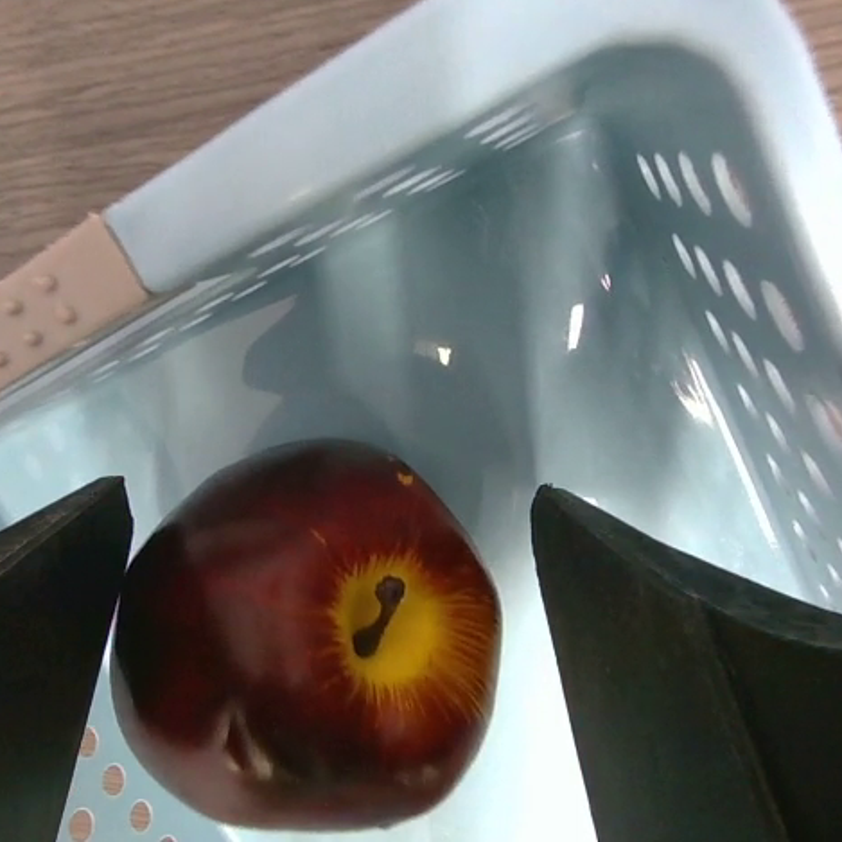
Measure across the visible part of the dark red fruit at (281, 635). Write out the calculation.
True size ≈ 7.0 cm
Opposite edges: (115, 635), (499, 635)
Size in pixels = 499 - 115 = 384 px
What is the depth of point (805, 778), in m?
0.06
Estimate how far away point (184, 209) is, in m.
0.07
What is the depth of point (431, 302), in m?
0.15
